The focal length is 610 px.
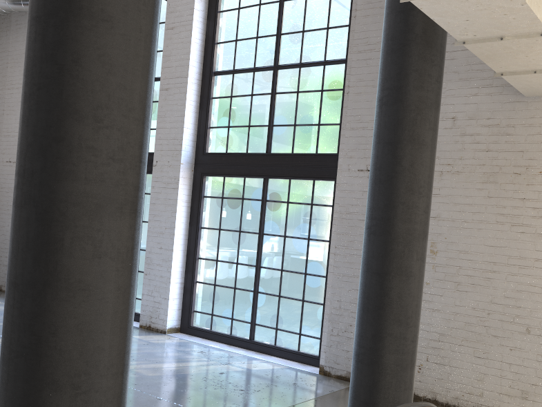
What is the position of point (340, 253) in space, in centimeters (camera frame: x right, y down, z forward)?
(76, 56, 673)

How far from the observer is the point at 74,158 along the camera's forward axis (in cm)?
238

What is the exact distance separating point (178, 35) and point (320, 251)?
3.65 meters

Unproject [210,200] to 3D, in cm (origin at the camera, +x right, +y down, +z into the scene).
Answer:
(-83, -4, 840)

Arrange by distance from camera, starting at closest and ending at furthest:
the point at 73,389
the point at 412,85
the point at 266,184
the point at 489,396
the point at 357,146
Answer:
the point at 73,389, the point at 412,85, the point at 489,396, the point at 357,146, the point at 266,184

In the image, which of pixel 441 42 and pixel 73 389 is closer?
pixel 73 389

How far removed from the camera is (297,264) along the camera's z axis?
7456 millimetres

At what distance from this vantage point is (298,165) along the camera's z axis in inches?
295

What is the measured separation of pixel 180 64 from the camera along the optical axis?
334 inches

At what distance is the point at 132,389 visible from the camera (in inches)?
219

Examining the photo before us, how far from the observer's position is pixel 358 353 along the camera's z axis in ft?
16.2

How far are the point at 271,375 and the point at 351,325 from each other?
1018mm

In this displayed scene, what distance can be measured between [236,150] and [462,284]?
3.58 metres

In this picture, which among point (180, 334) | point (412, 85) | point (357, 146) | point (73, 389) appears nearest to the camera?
point (73, 389)

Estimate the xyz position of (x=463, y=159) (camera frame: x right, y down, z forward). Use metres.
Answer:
(1.88, -0.42, 5.99)

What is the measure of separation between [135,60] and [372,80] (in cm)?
454

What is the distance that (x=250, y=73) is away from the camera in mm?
8140

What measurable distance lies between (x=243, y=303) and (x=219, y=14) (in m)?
3.95

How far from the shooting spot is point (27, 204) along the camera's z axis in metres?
2.41

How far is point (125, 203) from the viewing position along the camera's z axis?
250cm

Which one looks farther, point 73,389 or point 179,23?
point 179,23

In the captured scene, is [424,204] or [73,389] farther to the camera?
[424,204]

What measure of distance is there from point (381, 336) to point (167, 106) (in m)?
5.03
